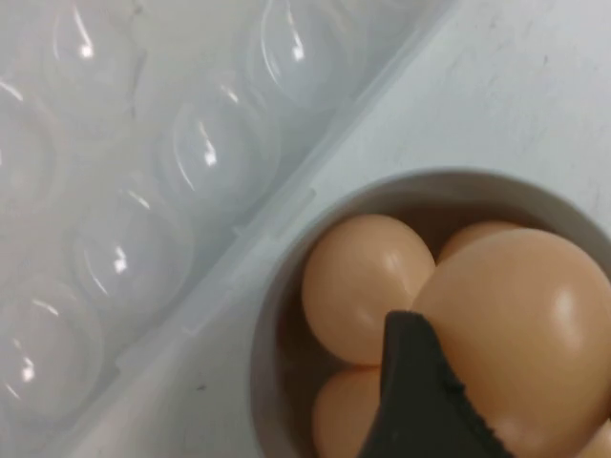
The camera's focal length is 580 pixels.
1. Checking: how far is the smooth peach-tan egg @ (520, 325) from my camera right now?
About 4.1 inches
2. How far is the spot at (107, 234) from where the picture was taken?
About 8.4 inches
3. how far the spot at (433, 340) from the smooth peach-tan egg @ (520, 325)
About 0.6 inches
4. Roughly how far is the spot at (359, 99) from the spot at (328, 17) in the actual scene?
About 1.3 inches
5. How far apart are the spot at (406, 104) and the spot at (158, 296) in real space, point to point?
About 4.6 inches
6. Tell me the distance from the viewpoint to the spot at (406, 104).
About 8.5 inches
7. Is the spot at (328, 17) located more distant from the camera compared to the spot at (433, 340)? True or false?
True
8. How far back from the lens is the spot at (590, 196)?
About 8.5 inches
